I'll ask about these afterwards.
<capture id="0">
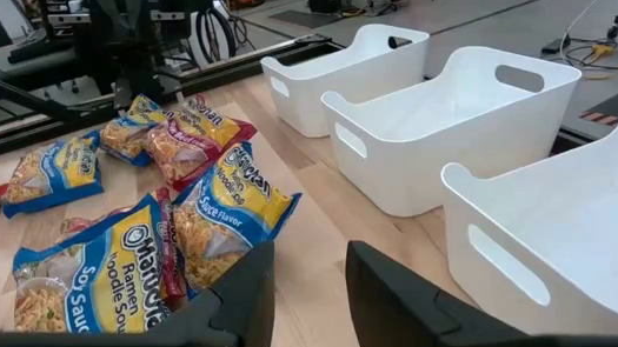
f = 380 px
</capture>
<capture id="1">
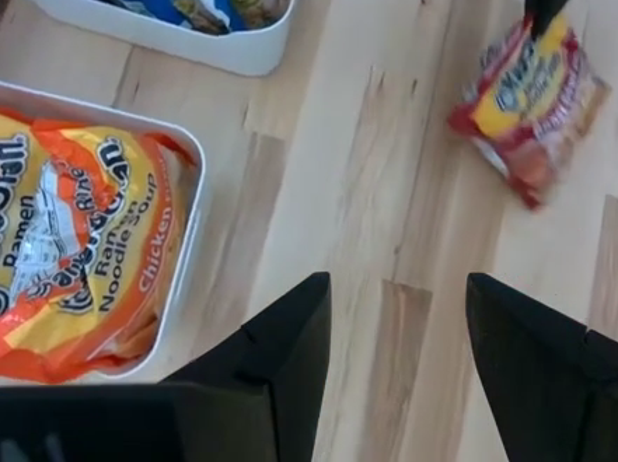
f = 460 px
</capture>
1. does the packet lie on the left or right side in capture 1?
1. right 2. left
1. right
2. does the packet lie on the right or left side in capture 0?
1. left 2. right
1. left
